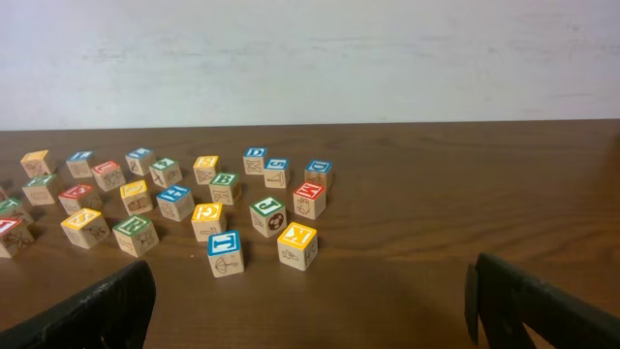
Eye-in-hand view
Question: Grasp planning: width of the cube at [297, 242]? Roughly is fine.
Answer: 4 centimetres.

